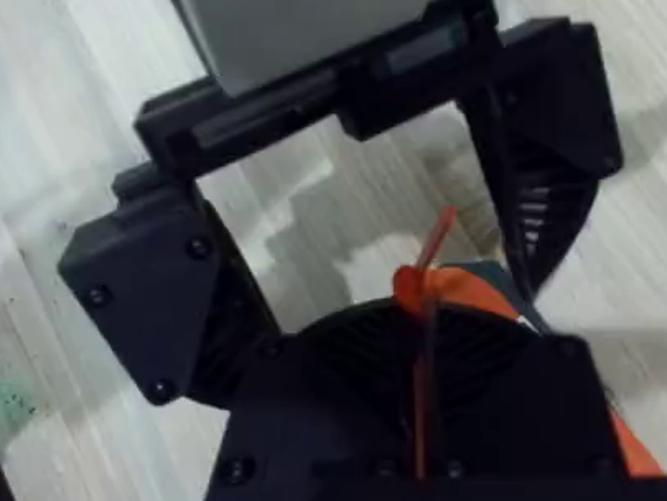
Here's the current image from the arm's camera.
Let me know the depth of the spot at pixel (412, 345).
Approx. 0.174 m
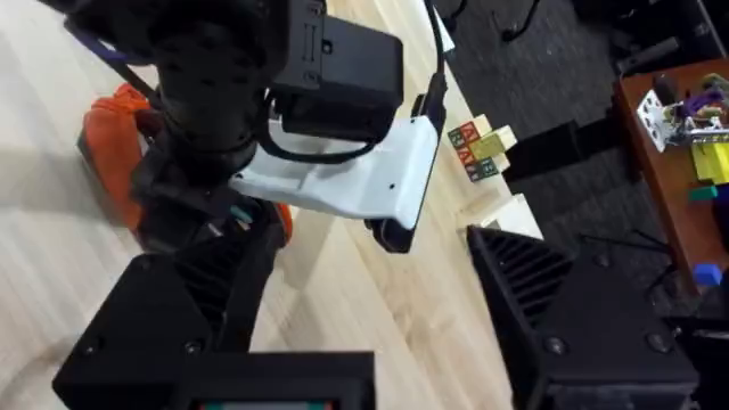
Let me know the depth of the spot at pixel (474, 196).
Approx. 0.669 m
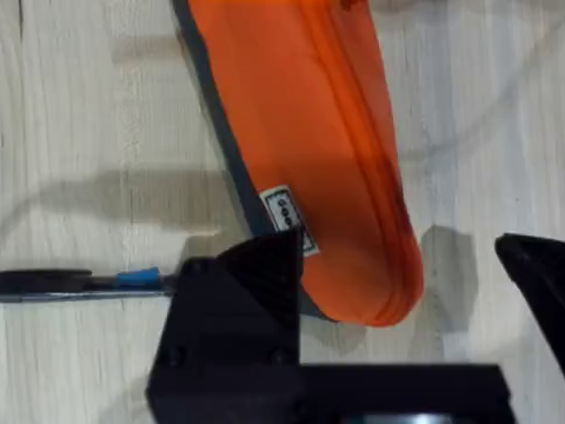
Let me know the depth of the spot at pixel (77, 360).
Approx. 0.236 m
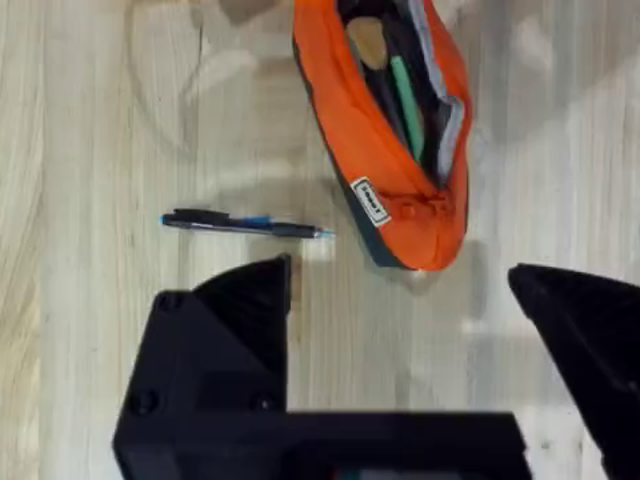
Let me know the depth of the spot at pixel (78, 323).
Approx. 0.410 m
